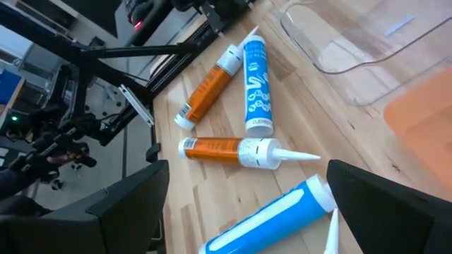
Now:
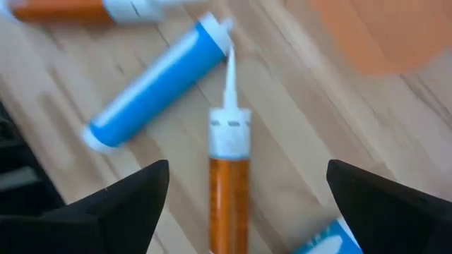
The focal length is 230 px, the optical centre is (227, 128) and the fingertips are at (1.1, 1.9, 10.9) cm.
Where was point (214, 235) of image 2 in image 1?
out of view
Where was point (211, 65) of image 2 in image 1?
[314, 220]
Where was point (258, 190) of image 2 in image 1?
out of view
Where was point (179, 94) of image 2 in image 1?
[280, 238]
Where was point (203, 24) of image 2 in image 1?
[309, 184]
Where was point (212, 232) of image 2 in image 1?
out of view
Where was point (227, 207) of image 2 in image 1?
out of view
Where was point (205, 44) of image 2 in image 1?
[309, 201]
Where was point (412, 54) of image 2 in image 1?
out of view
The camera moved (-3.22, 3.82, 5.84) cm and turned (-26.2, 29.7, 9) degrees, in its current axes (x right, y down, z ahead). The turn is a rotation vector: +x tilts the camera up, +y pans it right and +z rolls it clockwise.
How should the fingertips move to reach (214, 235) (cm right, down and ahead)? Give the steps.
Match in image 1: out of view, so can't triangulate
Depth by eye ~ 26.6 cm
Right of the camera = (x - centre x) * depth / focal length = (214 - 227) * 26.6 / 230 = -1.5 cm
Down from the camera = (y - centre y) * depth / focal length = (235 - 128) * 26.6 / 230 = 12.4 cm
Offset = (right, down, depth) - fingertips = (-1.5, 12.4, 26.6) - (1.1, 1.9, 10.9) = (-2.6, 10.5, 15.7) cm
Would the fingertips close on that exact spot? no
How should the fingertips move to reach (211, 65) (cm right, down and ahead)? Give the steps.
Match in image 1: (314, 220)
Lens distortion: small
Corrected for the turn = (314, 220) rotated by (26.2, -29.7, -9) degrees = (191, 103)
Parallax in y = 103 - 65 = 38 px
Pixels from centre = 103 - 128 = -25 px
Depth = (focal length * move down - pixels from centre * move ahead) / parallax = (230 * 3.82 - (-25) * 5.84) / 38 = (878.6 - (-146)) / 38 = 1024.6 / 38 = 27.0 cm
Right of the camera = (x - centre x) * depth / focal length = (211 - 227) * 27.0 / 230 = -1.9 cm
Down from the camera = (y - centre y) * depth / focal length = (65 - 128) * 27.0 / 230 = -7.4 cm
Offset = (right, down, depth) - fingertips = (-1.9, -7.4, 27.0) - (1.1, 1.9, 10.9) = (-3.0, -9.3, 16.1) cm
Would the fingertips close on that exact spot? no
